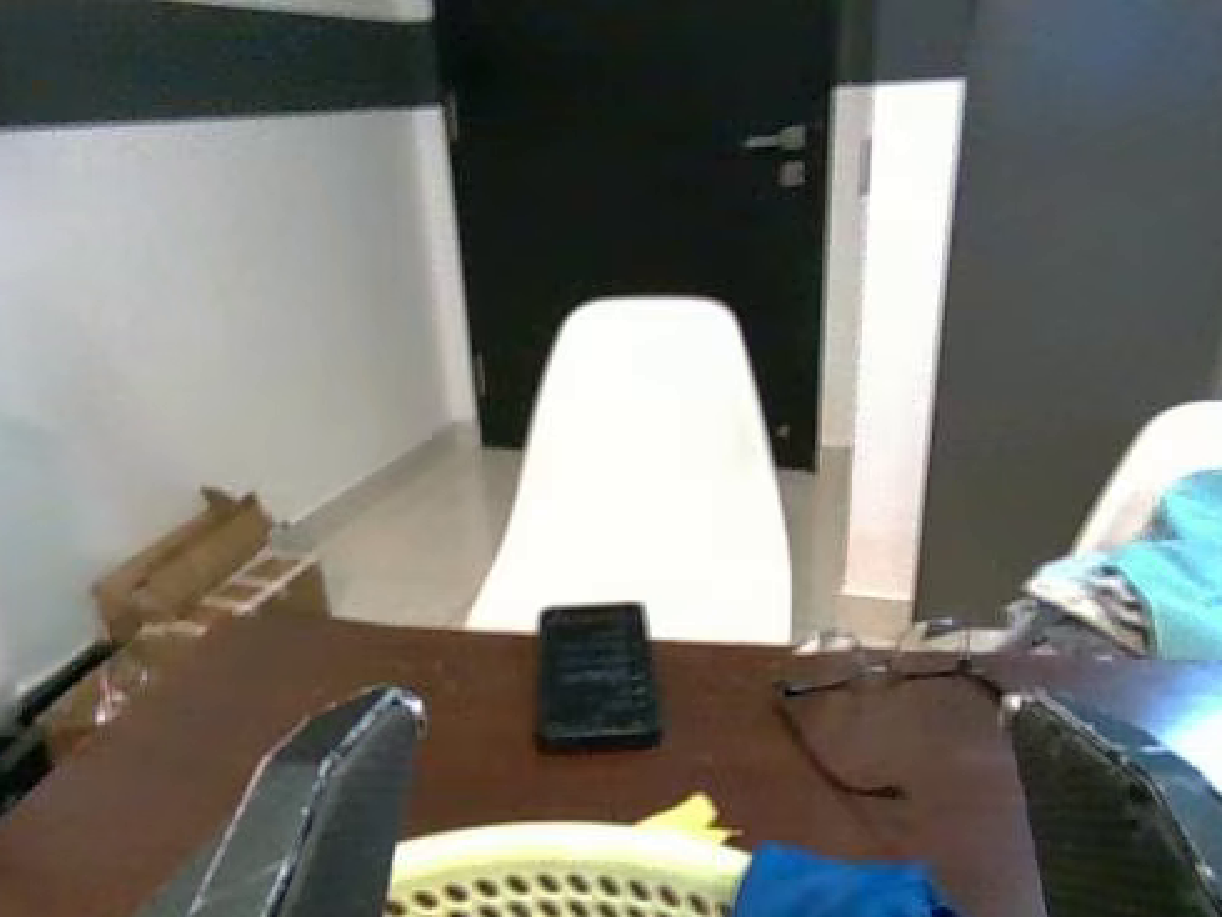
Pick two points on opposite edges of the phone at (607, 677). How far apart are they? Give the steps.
Actual size ≈ 7.4 cm
Edge pixels: (538, 677), (655, 677)
Size in the image = 655 - 538 = 117 px
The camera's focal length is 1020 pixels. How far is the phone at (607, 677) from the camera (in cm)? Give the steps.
Depth = focal length × actual size / size in the image = 1020 × 7.4 / 117 = 64.5 cm
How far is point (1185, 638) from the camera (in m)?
0.822
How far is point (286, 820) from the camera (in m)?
0.078
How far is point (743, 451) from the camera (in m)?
1.468
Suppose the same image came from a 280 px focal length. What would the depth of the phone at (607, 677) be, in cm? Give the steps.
Depth = focal length × actual size / size in the image = 280 × 7.4 / 117 = 17.7 cm
